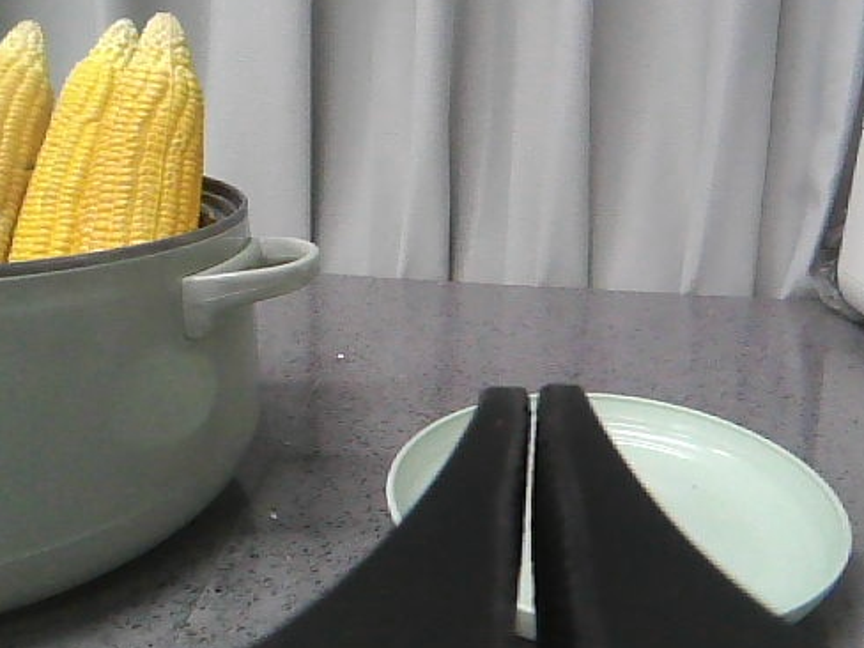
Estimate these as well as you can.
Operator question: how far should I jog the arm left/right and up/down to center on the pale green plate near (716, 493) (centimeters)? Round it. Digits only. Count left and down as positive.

-9, 20

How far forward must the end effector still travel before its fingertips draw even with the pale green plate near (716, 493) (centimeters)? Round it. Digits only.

25

